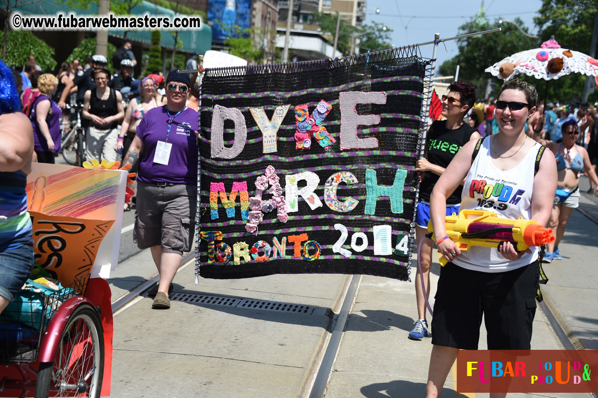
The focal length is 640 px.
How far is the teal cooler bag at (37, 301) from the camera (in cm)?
292.2
